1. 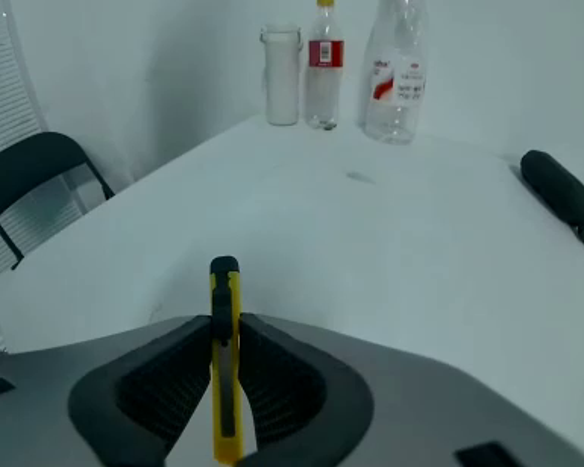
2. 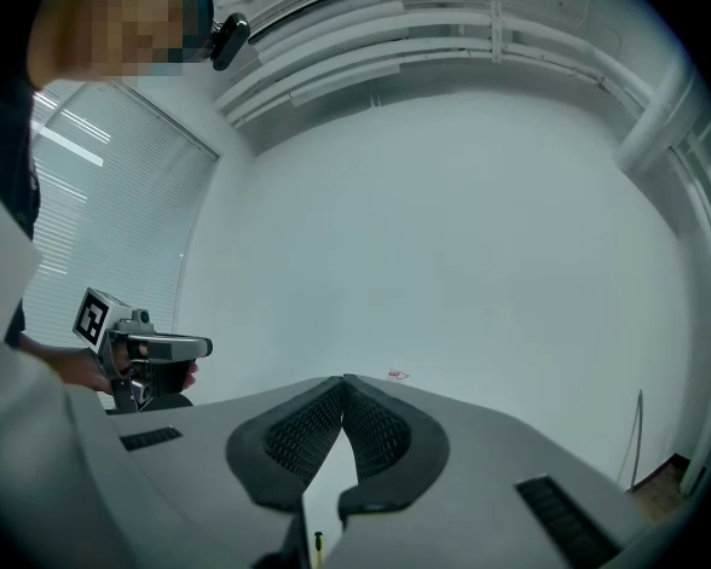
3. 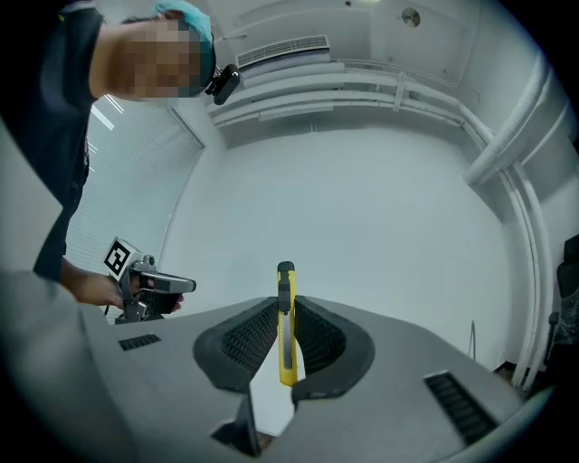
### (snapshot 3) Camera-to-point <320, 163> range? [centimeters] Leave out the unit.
115.6

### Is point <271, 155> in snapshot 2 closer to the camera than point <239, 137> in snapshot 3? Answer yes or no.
Yes.

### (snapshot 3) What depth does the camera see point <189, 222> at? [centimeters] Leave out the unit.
113.2

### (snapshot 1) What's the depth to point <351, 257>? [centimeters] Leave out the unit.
22.8

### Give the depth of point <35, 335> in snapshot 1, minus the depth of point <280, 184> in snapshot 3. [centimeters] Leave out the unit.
-105.1

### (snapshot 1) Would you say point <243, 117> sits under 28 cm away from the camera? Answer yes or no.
No.

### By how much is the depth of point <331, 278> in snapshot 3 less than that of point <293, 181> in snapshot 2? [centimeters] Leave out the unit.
25.8

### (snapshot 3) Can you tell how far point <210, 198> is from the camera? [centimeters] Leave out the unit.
133.0

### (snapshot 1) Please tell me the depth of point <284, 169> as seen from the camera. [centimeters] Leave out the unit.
34.2

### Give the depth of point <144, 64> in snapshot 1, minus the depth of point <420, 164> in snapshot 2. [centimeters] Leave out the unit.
-28.7

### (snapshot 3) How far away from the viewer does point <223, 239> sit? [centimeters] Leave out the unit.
110.9

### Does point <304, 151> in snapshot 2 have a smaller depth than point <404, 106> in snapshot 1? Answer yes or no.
No.

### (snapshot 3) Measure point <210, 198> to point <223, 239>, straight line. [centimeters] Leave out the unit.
55.4

